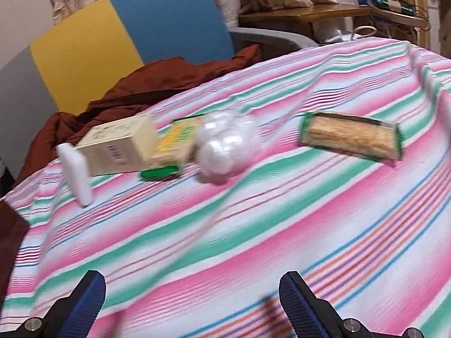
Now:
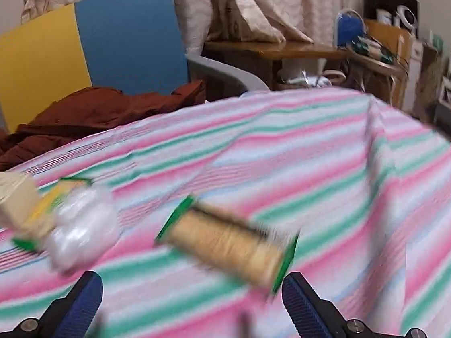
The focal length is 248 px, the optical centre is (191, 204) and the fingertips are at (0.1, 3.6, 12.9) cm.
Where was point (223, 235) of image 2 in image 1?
[350, 126]
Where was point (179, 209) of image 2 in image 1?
[304, 119]
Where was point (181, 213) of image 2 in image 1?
[309, 120]
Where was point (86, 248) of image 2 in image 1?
[241, 153]
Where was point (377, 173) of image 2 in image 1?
[432, 88]
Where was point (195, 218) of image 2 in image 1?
[324, 119]
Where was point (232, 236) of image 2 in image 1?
[357, 127]
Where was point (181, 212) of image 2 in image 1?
[308, 119]
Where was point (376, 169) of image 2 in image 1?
[430, 86]
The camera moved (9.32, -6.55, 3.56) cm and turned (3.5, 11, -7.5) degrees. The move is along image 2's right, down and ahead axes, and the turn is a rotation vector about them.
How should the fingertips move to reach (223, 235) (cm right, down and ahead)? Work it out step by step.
Match in image 1: (350, 126)
Lens distortion: too large to triangulate
Depth by eye ≈ 18.1 cm
Right of the camera = (x - centre x) × depth / focal length = (223 - 191) × 18.1 / 248 = 2.3 cm
Down from the camera = (y - centre y) × depth / focal length = (235 - 204) × 18.1 / 248 = 2.3 cm
From the fingertips = (right, down, depth) - fingertips = (2.3, 2.3, 18.1) - (0.1, 3.6, 12.9) = (2.2, -1.3, 5.2) cm
If I closed now, would that point be between the fingertips? no
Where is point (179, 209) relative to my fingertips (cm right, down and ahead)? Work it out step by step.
Match in image 1: (304, 119)
Lens distortion: too large to triangulate
Depth by eye ≈ 22.1 cm
Right of the camera = (x - centre x) × depth / focal length = (179 - 191) × 22.1 / 248 = -1.1 cm
Down from the camera = (y - centre y) × depth / focal length = (209 - 204) × 22.1 / 248 = 0.4 cm
From the fingertips = (right, down, depth) - fingertips = (-1.1, 0.4, 22.1) - (0.1, 3.6, 12.9) = (-1.2, -3.2, 9.2) cm
If I closed now, would that point be between the fingertips? no
